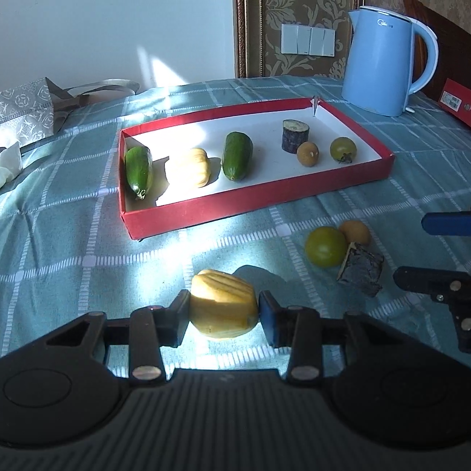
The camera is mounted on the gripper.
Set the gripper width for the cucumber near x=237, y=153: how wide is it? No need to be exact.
3 cm
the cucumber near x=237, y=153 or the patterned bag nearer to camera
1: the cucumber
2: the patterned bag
1: the cucumber
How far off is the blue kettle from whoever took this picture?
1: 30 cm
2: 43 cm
2: 43 cm
